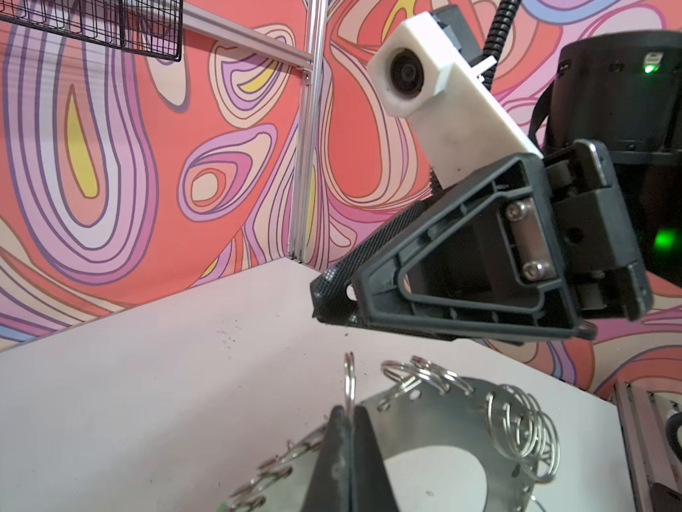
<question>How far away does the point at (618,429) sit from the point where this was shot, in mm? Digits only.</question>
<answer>452</answer>
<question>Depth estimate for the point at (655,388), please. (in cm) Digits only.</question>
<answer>53.0</answer>
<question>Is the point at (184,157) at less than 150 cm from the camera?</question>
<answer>Yes</answer>
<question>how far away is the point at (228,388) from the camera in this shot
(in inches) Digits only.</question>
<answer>17.2</answer>
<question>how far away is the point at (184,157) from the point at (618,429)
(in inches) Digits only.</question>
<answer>31.4</answer>
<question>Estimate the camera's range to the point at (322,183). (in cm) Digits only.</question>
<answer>83.8</answer>
